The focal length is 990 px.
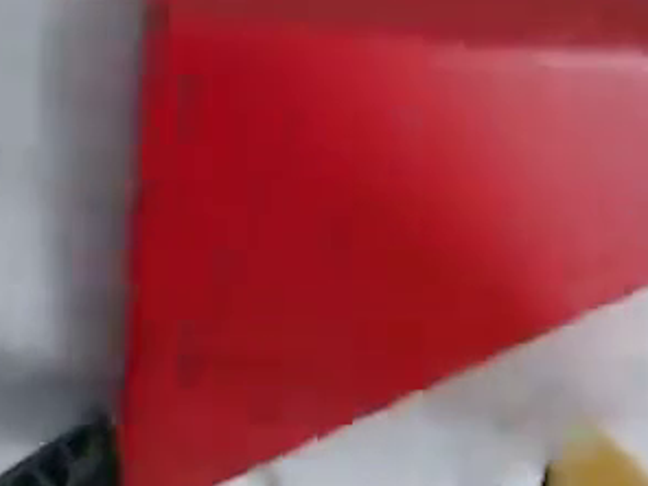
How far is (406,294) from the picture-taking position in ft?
0.325

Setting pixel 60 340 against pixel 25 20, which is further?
pixel 60 340

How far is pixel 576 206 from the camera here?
0.092m

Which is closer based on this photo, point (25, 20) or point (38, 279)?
point (25, 20)

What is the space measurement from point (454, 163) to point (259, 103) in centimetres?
1.8

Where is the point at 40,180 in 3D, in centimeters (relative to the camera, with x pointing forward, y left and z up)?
(8.9, 2.6, 0.6)

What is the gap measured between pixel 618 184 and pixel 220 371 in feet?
0.144

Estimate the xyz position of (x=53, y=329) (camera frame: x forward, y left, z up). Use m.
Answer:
(0.107, 0.030, -0.010)

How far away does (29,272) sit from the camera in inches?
3.90

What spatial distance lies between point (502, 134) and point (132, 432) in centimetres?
5.6

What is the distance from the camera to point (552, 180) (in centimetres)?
8.9

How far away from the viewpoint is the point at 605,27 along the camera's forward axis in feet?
0.261

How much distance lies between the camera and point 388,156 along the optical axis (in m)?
0.085

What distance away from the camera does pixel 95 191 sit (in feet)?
0.300

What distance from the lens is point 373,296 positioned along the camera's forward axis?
99 mm

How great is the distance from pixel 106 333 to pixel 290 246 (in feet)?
0.097

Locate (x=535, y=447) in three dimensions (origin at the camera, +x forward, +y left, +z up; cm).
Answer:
(13.5, -2.7, -2.7)

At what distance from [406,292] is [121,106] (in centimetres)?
3.4

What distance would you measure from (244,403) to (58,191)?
0.035 m

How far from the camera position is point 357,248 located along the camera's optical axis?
93mm
